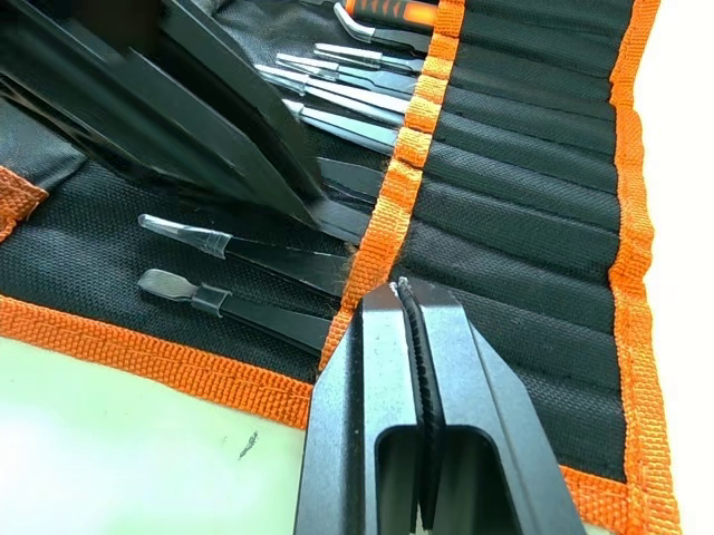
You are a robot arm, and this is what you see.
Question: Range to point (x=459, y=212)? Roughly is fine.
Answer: about 5 inches

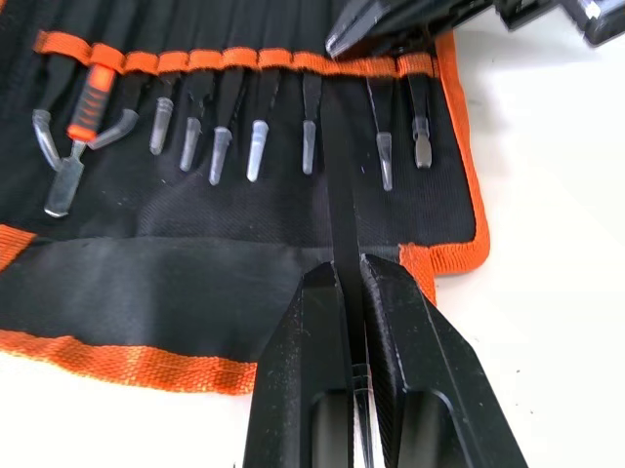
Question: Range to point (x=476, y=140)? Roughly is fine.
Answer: about 6 inches

